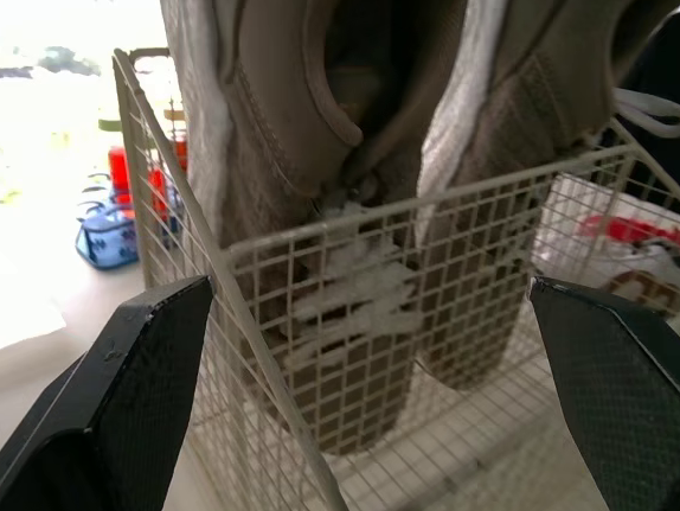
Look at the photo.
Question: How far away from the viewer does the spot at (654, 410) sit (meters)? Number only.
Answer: 0.064

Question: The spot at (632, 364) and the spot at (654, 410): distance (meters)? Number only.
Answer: 0.007

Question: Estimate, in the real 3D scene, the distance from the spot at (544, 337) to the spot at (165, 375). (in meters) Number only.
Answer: 0.076

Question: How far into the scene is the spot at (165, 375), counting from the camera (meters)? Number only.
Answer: 0.074

